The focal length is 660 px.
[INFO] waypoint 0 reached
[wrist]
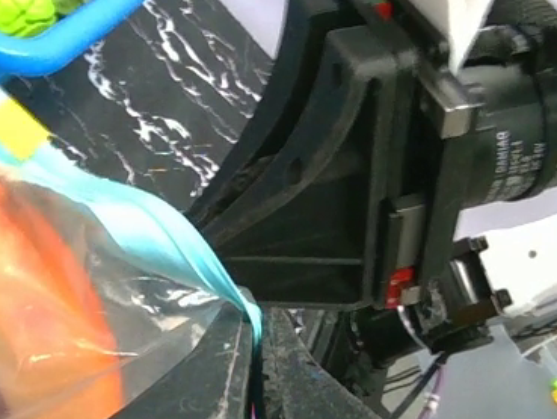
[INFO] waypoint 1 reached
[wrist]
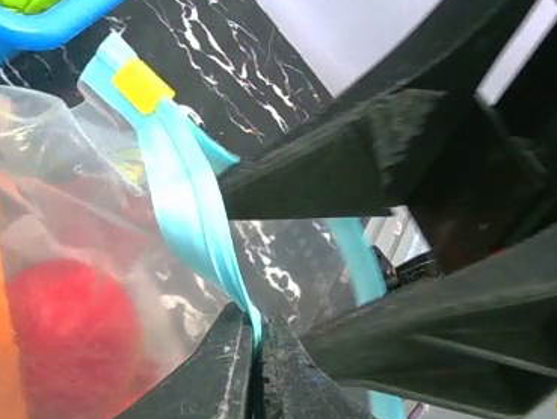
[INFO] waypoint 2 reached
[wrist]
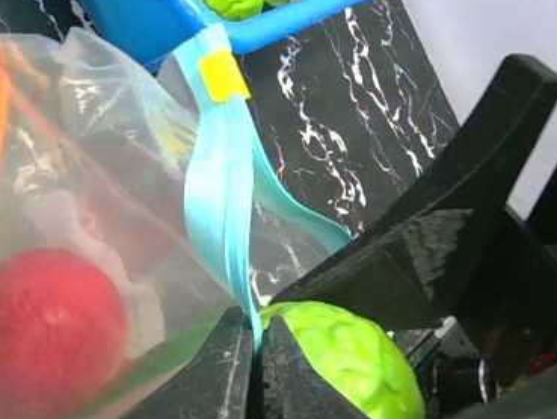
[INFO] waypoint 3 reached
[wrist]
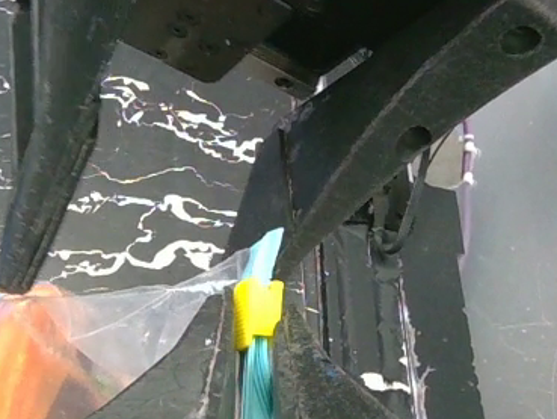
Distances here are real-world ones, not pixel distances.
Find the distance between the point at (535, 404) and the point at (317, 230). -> 41.2 cm
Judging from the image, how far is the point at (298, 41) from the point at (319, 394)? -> 10.6 cm
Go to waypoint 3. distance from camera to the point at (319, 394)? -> 9.1 cm
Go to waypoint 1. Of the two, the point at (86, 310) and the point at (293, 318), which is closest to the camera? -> the point at (86, 310)
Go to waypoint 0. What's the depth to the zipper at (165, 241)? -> 14.0 cm
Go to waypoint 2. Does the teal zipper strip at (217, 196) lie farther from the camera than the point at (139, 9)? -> no
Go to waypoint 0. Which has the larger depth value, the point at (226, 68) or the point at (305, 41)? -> the point at (226, 68)
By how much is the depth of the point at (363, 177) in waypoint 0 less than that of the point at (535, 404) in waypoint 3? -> 29.8 cm
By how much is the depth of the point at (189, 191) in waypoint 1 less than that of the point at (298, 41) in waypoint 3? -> 2.7 cm
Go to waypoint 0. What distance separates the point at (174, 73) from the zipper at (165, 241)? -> 48.6 cm
